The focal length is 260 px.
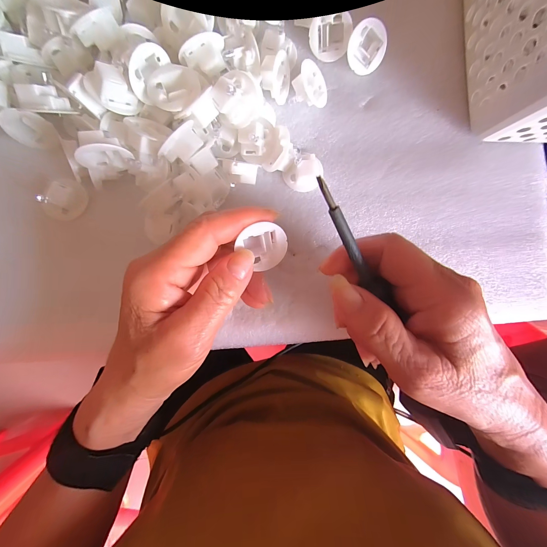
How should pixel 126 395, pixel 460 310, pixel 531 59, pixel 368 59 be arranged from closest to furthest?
pixel 460 310, pixel 126 395, pixel 531 59, pixel 368 59

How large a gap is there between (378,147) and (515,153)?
0.394ft

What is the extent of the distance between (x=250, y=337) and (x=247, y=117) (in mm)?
165

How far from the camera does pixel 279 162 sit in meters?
0.196

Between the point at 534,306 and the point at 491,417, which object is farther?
the point at 534,306

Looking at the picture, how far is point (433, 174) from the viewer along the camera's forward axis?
0.715ft

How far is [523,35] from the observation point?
165mm

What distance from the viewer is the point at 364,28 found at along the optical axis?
196 millimetres

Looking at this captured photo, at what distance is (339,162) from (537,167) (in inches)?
6.79

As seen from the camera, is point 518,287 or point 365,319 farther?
point 518,287

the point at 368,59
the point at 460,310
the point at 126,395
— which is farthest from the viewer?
the point at 368,59

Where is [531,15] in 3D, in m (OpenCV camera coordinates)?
(0.159, -0.159, 0.160)

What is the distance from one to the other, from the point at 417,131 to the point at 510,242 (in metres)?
0.124

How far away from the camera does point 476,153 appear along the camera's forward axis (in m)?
0.220

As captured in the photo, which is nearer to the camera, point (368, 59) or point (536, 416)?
point (536, 416)

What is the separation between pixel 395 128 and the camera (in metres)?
0.218

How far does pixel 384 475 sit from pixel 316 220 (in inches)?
7.77

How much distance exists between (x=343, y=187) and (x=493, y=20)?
0.151 meters

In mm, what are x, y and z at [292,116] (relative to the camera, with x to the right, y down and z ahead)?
(16, -130, 215)

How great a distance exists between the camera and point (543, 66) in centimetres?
15.8

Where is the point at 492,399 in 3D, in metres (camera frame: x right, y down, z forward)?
(0.106, 0.061, 0.126)

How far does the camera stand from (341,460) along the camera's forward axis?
19.7cm

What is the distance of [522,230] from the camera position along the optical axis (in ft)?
0.729
